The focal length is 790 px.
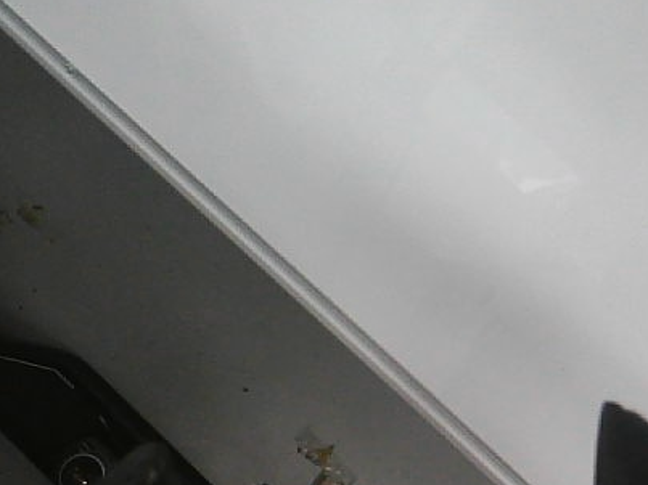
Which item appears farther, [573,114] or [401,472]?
[401,472]

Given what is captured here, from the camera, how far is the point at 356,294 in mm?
414

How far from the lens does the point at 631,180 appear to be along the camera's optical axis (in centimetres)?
28.8

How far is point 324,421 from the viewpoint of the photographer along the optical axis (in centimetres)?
107.7

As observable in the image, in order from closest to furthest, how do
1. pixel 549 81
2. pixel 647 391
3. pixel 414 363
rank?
pixel 549 81 → pixel 647 391 → pixel 414 363

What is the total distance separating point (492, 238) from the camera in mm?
341

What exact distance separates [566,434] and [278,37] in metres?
0.23

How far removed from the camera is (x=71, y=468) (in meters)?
0.88

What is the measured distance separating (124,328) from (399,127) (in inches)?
32.61

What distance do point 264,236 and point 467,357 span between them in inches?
5.10

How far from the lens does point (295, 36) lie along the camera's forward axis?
13.95 inches

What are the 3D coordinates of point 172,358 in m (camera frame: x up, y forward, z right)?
(-0.159, 1.089, -0.205)

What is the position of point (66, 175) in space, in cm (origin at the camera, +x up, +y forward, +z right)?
(9.2, 114.3, -35.7)

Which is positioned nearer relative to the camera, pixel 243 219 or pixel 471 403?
pixel 471 403

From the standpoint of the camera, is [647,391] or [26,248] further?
[26,248]

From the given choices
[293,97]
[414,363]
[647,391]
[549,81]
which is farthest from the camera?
[414,363]

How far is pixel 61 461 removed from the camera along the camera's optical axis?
88.7cm

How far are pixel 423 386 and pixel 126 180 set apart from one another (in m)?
0.82

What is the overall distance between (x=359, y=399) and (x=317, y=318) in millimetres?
663

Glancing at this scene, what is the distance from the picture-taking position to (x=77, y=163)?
1.15 metres

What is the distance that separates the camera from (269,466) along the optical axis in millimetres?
1059

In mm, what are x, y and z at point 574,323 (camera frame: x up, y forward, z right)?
(-35, 335, 108)

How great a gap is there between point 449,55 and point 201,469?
2.815 feet
